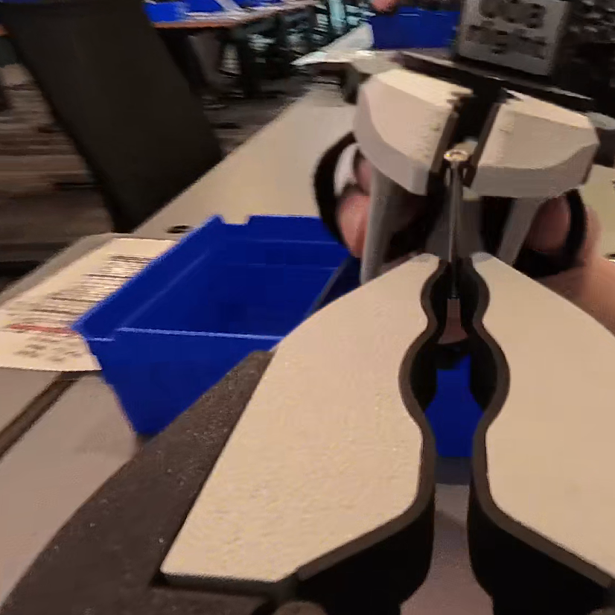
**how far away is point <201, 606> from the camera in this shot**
6.6 cm

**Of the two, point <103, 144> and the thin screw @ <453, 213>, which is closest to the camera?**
the thin screw @ <453, 213>

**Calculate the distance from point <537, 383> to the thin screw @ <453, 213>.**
4.8 cm

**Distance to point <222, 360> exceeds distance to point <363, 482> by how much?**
35.1 cm

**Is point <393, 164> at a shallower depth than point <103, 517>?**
nope

